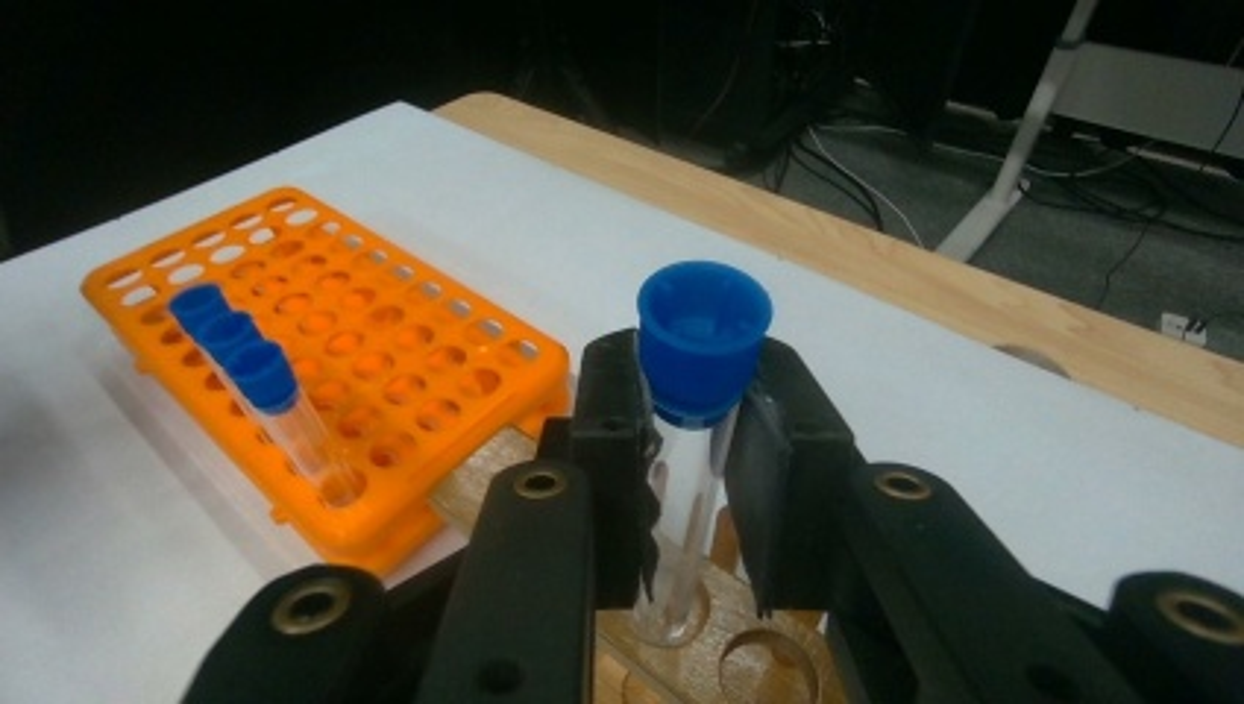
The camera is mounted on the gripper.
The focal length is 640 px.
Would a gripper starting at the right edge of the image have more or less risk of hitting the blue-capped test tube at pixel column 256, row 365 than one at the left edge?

Less.

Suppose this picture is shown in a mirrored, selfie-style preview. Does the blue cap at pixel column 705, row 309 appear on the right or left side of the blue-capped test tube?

Left.

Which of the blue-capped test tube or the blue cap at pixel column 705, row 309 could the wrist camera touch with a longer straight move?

The blue-capped test tube.

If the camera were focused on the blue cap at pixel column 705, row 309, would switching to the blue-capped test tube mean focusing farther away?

Yes.

